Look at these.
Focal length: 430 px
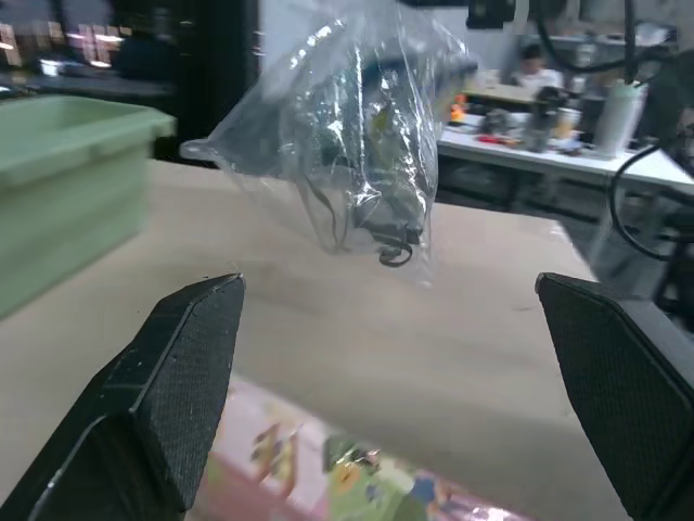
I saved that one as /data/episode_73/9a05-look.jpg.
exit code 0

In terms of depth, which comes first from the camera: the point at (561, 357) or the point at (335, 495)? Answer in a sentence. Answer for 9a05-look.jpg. Between the point at (561, 357) and the point at (335, 495), the one that comes first in depth is the point at (561, 357).
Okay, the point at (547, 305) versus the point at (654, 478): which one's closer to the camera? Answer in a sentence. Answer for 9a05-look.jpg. Out of the point at (547, 305) and the point at (654, 478), closest to the camera is the point at (654, 478).
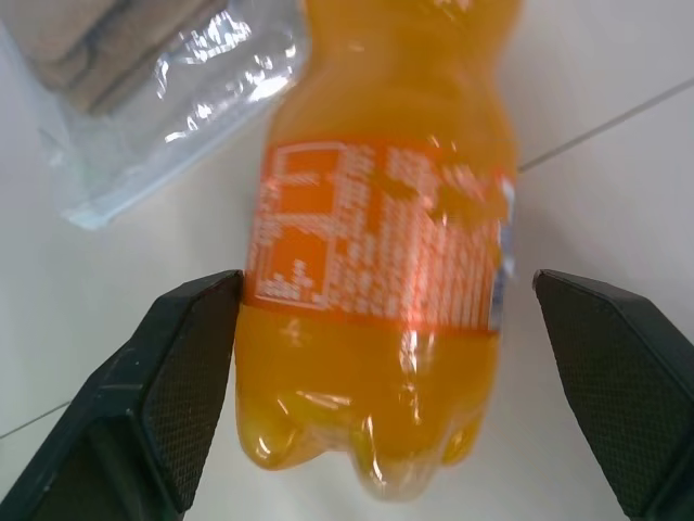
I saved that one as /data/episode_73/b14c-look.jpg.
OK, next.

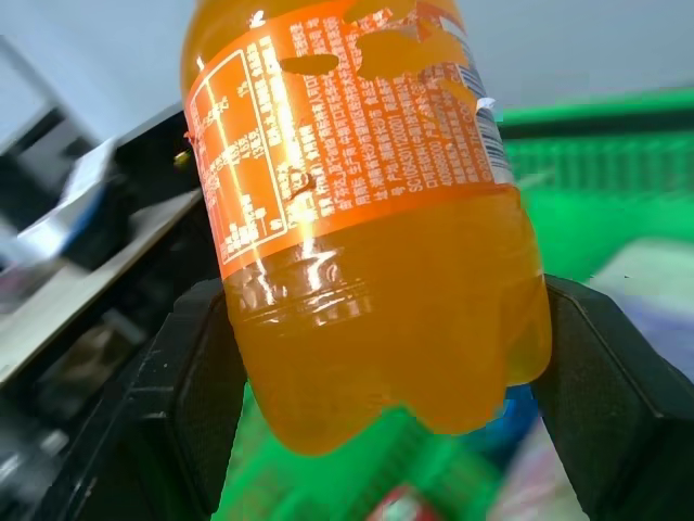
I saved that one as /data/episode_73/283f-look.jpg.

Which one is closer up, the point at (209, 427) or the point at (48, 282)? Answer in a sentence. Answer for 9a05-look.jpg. Comparing how far the point at (209, 427) and the point at (48, 282) are from the camera, the nearer is the point at (209, 427).
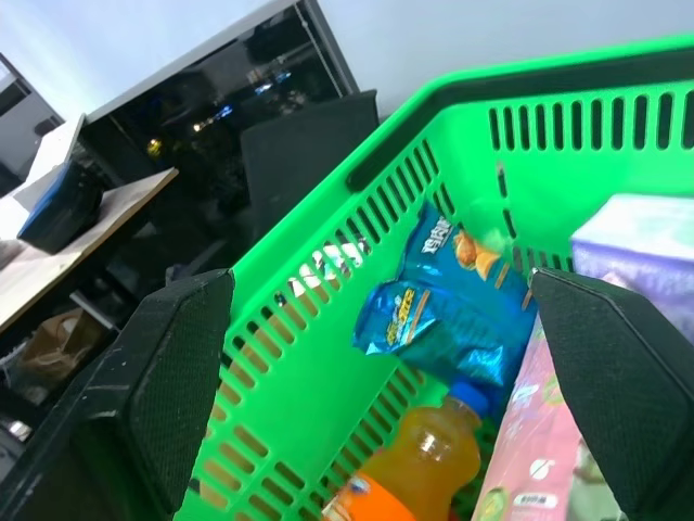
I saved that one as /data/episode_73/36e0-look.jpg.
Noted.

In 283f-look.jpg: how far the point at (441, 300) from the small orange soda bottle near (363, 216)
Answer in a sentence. Going straight from the point at (441, 300) to the small orange soda bottle near (363, 216) covers 1.8 centimeters.
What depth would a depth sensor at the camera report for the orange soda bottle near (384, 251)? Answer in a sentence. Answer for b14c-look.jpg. The distance from the camera to the orange soda bottle near (384, 251) is 7.6 centimeters.
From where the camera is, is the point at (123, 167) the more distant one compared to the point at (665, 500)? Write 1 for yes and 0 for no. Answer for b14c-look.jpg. 1
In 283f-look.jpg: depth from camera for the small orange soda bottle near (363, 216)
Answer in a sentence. From where the picture was taken, the small orange soda bottle near (363, 216) is about 6.7 centimeters away.
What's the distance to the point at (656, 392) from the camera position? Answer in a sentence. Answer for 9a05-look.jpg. The point at (656, 392) lies at roughly 6.3 centimeters from the camera.
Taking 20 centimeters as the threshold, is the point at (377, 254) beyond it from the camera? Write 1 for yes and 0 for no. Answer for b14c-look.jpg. 0
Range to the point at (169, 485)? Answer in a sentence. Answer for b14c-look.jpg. From the lens, the point at (169, 485) is about 6.3 centimeters away.
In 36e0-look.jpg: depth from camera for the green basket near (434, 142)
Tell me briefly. The depth of the green basket near (434, 142) is 34.9 centimeters.
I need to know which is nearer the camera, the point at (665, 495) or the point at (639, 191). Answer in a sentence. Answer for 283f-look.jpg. Looking at the point at (665, 495) and the point at (639, 191), the camera sits closer to the point at (665, 495).
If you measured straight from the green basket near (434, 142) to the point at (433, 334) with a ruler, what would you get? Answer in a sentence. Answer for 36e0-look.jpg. From the green basket near (434, 142) to the point at (433, 334) it is 15.8 centimeters.
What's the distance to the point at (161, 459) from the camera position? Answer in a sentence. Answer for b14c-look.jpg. Along the camera's viewing axis, the point at (161, 459) is 6.1 centimeters out.
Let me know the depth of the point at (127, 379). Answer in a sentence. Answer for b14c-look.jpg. The point at (127, 379) appears at a camera distance of 6.0 centimeters.
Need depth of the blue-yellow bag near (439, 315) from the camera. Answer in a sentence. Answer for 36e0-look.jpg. The blue-yellow bag near (439, 315) is at a depth of 29.3 centimeters.
